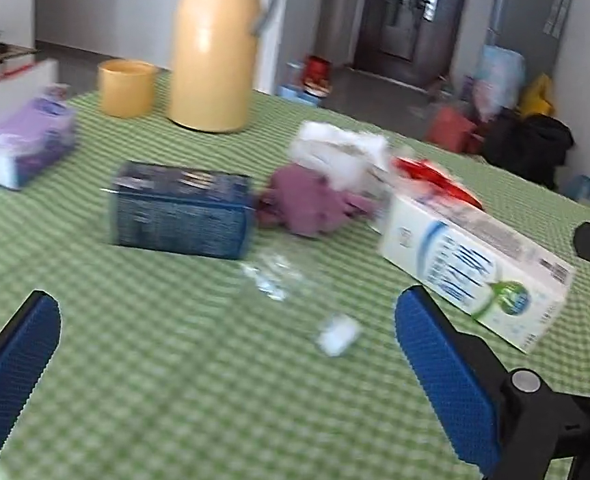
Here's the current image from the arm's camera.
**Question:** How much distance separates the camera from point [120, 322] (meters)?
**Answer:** 0.302 m from the camera.

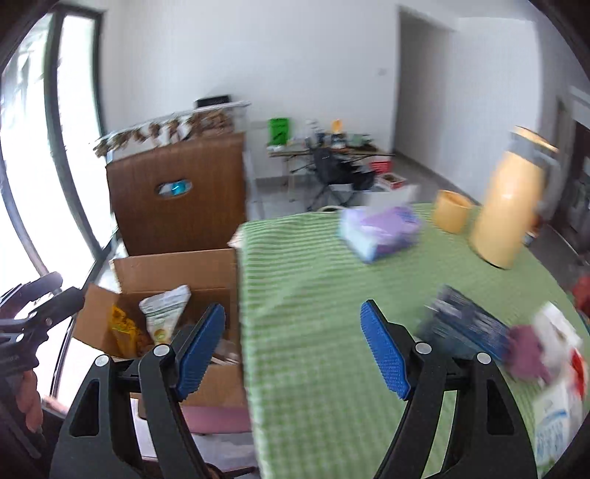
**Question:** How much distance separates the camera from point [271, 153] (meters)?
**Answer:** 1.843 m from the camera.

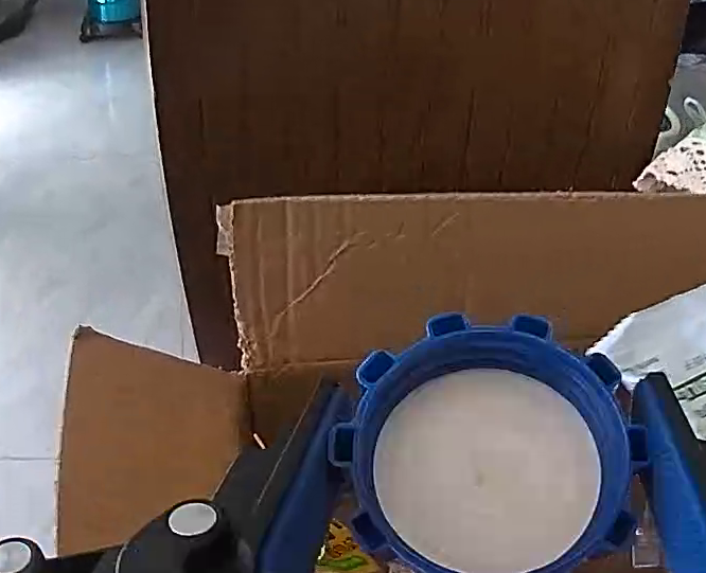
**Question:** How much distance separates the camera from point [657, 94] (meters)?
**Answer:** 0.440 m from the camera.

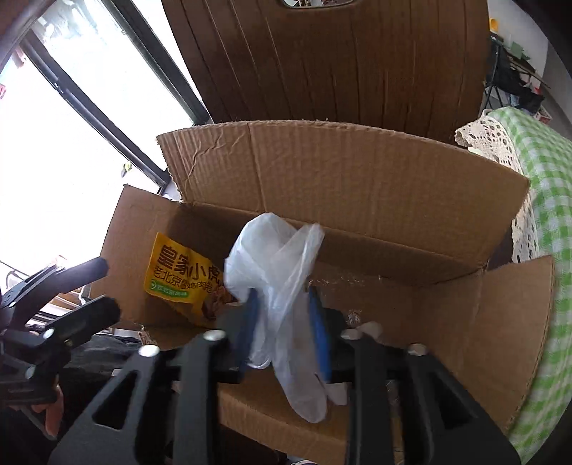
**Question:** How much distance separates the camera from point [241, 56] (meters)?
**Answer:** 0.203 m from the camera.

